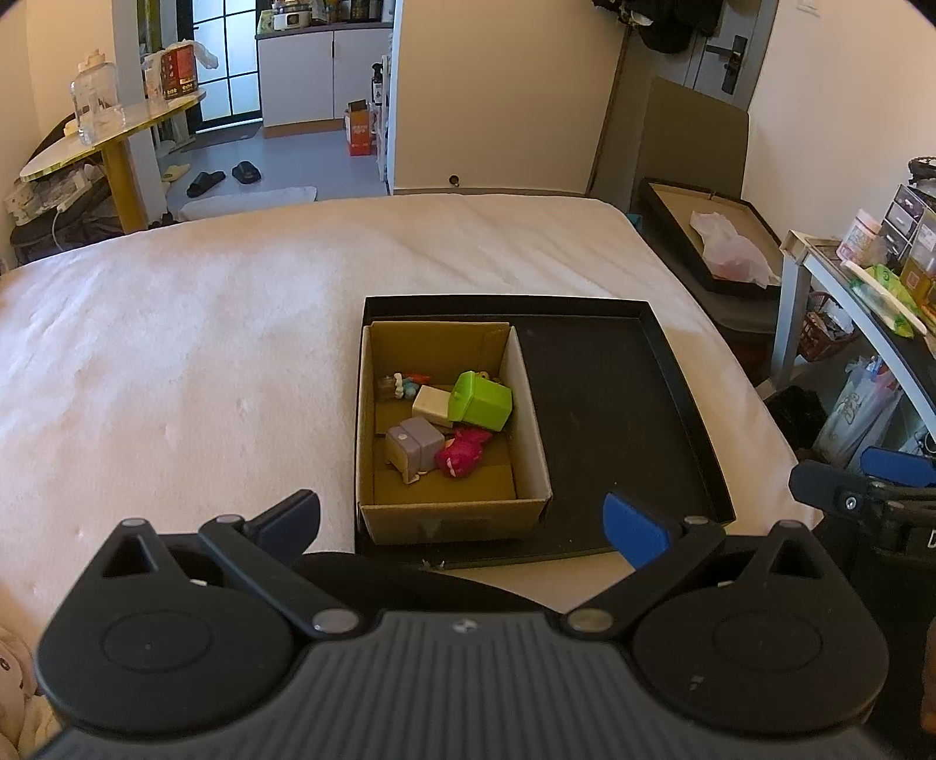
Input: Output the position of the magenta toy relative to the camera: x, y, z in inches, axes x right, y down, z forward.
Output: (0.1, 2.5, 15.8)
